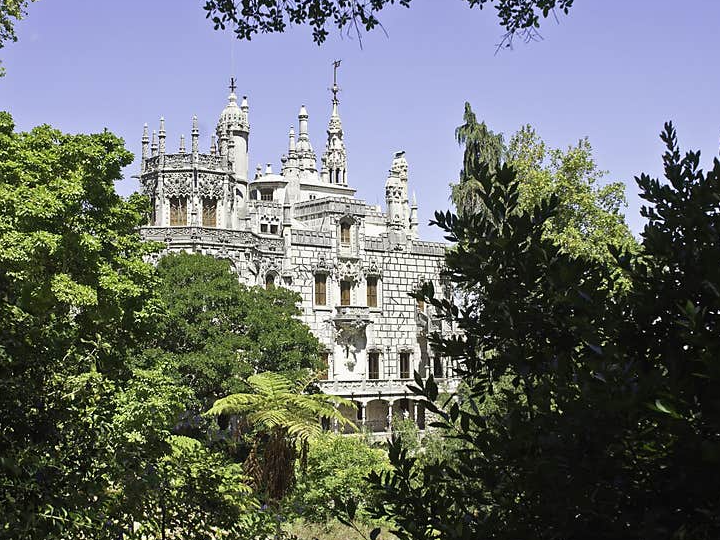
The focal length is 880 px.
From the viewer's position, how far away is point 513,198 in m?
5.50

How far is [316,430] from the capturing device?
18.9 metres

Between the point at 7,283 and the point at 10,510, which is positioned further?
the point at 7,283

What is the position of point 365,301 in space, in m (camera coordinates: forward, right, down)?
(52.18, 0.32, 1.88)

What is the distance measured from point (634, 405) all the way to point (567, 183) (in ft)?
94.3

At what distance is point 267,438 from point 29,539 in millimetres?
14039

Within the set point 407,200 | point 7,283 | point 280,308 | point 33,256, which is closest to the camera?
point 7,283

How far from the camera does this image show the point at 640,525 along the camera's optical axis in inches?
163

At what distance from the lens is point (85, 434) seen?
8.12 meters

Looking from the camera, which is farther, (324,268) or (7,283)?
(324,268)

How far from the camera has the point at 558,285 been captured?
498 centimetres

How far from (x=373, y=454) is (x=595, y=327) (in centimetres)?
1643

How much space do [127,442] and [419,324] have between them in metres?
45.6

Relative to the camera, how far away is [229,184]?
152 feet

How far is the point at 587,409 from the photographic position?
14.0 feet

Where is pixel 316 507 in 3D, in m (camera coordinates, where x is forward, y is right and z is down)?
(16.20, -0.81, 4.42)

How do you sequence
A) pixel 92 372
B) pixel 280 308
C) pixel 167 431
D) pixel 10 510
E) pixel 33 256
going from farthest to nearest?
pixel 280 308 → pixel 33 256 → pixel 167 431 → pixel 92 372 → pixel 10 510

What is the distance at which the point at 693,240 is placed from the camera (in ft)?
16.0

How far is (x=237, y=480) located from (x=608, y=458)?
782cm

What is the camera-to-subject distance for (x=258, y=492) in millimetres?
12995

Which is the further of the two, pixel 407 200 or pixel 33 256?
pixel 407 200

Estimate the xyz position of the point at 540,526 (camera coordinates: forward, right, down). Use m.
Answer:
(4.49, 0.92, 1.31)

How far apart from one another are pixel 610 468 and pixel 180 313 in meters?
32.2
